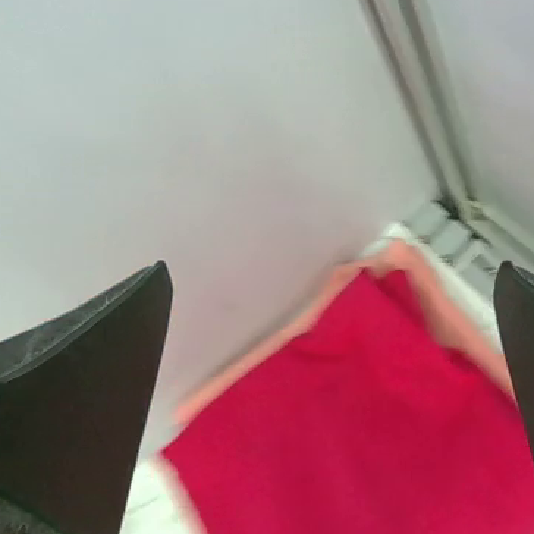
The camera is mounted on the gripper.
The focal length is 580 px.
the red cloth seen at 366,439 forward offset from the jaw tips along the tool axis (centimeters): 5.6
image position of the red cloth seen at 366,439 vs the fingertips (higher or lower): lower
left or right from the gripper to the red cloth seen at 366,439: right
